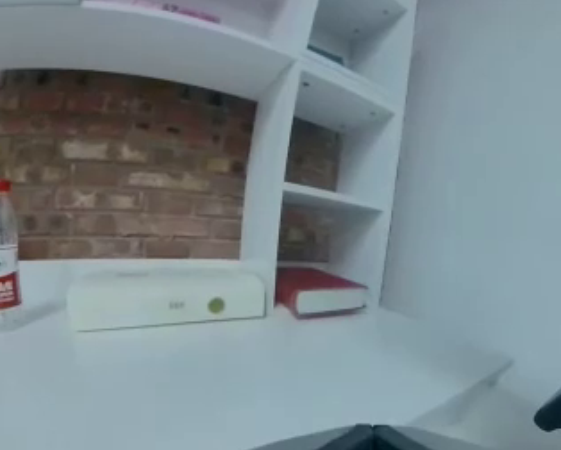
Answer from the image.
How far away does point column 451, row 172 sit from the point where this was shot?
A: 44.0 cm
B: 81.4 cm
Answer: B
Of point column 161, row 122 and point column 552, row 261, which one is farther from the camera?
A: point column 552, row 261
B: point column 161, row 122
Answer: B
Which is closest to the camera between point column 415, row 259 and point column 279, row 77?
A: point column 415, row 259
B: point column 279, row 77
Answer: B
What's the camera depth reading for point column 197, row 300?
A: 45.4 cm
B: 70.6 cm
C: 171.1 cm
D: 109.9 cm
Answer: A
Say the depth of point column 522, row 186.
A: 57.2 cm
B: 92.3 cm
Answer: A
What is the Euclidean distance between point column 161, row 122 and point column 279, row 77?
A: 33.5 cm
B: 53.9 cm
Answer: A
